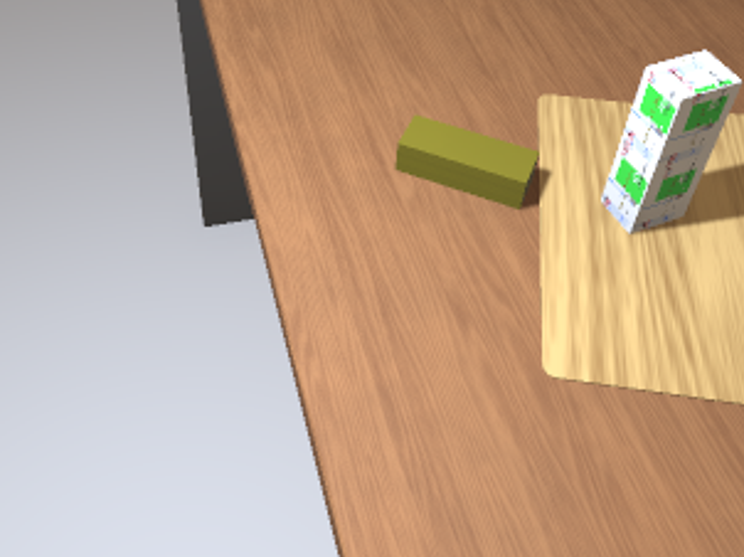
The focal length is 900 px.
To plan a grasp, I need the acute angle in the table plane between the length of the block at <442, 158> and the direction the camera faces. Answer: roughly 71 degrees
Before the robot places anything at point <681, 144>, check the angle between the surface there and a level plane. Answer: roughly 90 degrees
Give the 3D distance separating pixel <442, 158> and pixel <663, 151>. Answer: roughly 6.7 in
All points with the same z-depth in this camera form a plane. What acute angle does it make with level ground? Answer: roughly 39 degrees
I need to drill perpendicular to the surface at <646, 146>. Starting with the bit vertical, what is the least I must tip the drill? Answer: roughly 90 degrees
